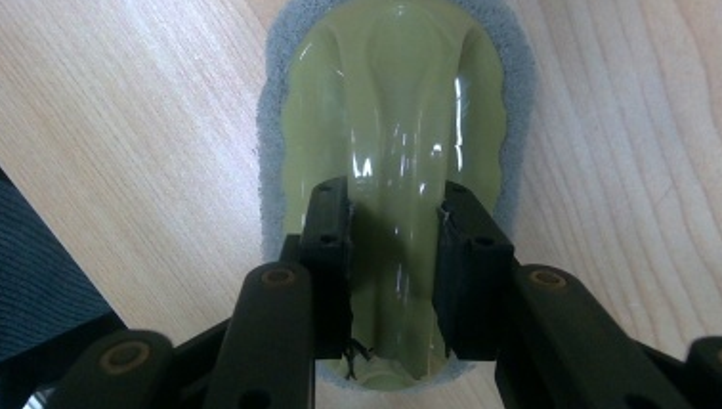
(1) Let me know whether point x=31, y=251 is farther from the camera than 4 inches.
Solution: yes
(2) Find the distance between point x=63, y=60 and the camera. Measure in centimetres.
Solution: approximately 14.2 centimetres
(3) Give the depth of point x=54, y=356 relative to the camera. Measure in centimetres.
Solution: approximately 23.2 centimetres
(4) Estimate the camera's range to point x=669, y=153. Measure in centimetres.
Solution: approximately 15.4 centimetres
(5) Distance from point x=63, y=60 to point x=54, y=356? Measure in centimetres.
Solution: approximately 17.9 centimetres
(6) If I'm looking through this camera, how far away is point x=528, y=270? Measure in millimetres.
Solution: approximately 75 millimetres
